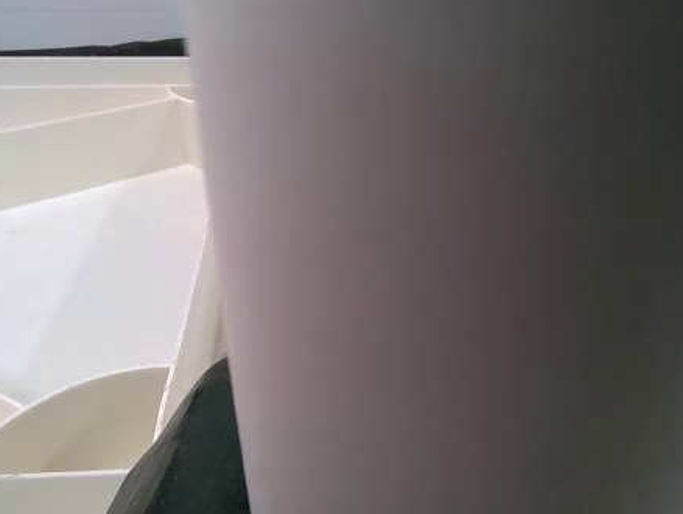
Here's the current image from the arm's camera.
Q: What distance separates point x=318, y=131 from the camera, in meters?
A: Approximately 0.049 meters.
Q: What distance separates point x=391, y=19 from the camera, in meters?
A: Approximately 0.045 meters.
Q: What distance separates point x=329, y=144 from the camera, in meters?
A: Approximately 0.049 meters.
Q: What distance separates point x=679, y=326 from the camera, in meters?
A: Approximately 0.049 meters.
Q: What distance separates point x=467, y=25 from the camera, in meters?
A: Approximately 0.044 meters.
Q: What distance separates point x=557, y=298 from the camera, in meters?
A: Approximately 0.048 meters.
